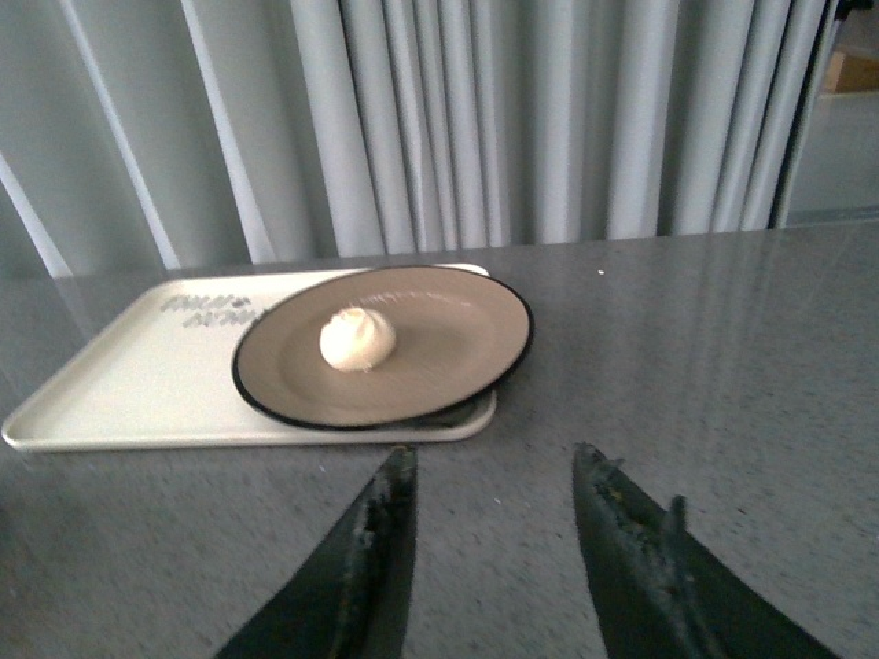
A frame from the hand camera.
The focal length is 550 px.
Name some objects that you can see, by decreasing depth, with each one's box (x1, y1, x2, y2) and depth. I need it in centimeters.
gray curtain: [0, 0, 835, 276], 60.6 cm
white tray: [3, 270, 496, 452], 48.0 cm
brown plate: [232, 266, 533, 430], 45.0 cm

